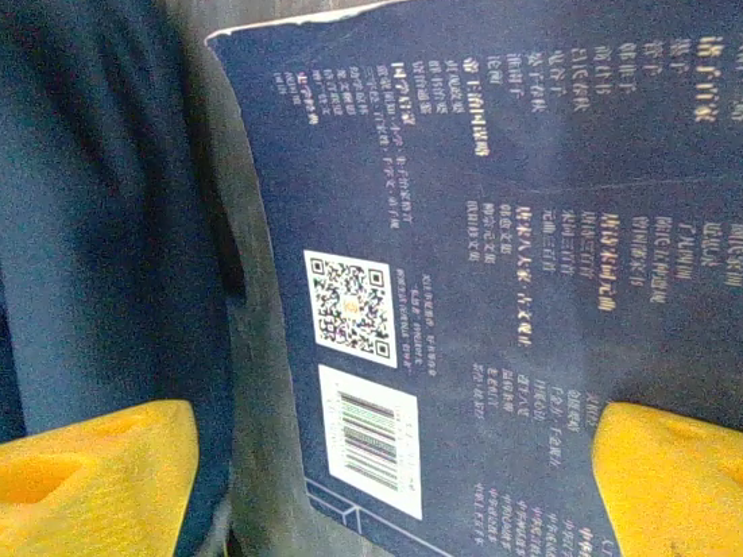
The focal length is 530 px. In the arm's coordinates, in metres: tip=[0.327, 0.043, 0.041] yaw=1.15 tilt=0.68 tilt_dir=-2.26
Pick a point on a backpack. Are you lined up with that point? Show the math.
Backpack: pixel (84, 220)
Where the gripper would land if it went straight down: (459, 379)
Offset right in the image ≈ -0.079 m
Offset up in the image ≈ 0.029 m
Image right, in the arm's axes = (cos(yaw), sin(yaw)) = (cos(1.15), sin(1.15)) = (0.408, 0.913)
Image up, in the arm's axes = (-sin(yaw), cos(yaw)) = (-0.913, 0.408)
Move = offset right * image right + offset up * image up = -0.079 * (0.408, 0.913) + 0.029 * (-0.913, 0.408) = (-0.059, -0.060) m
Target = tip + move = (0.327, 0.043) + (-0.059, -0.060) = (0.268, -0.017) m
Distance to move = sqrt((-0.059)^2 + (-0.060)^2) = 0.084 m
Lined up (within 0.02 m)? 0.084 >= 0.02, so no
